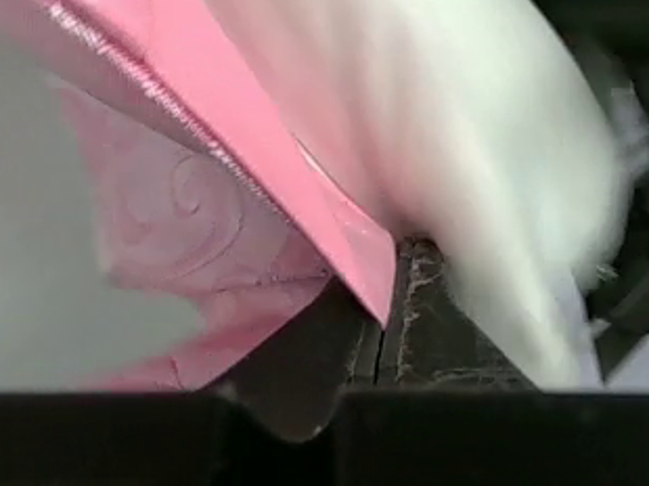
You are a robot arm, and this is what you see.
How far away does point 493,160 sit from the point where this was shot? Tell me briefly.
In this image, the depth of point 493,160 is roughly 133mm.
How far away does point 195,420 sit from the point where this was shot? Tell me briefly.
In this image, the depth of point 195,420 is roughly 40mm.
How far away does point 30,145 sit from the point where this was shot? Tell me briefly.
In this image, the depth of point 30,145 is roughly 336mm.
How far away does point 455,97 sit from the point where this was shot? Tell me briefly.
In this image, the depth of point 455,97 is roughly 129mm.
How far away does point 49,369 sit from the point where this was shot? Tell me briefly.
In this image, the depth of point 49,369 is roughly 348mm.
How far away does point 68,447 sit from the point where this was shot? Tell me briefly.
In this image, the depth of point 68,447 is roughly 36mm.
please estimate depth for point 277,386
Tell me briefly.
The distance between the lens and point 277,386 is 84mm.
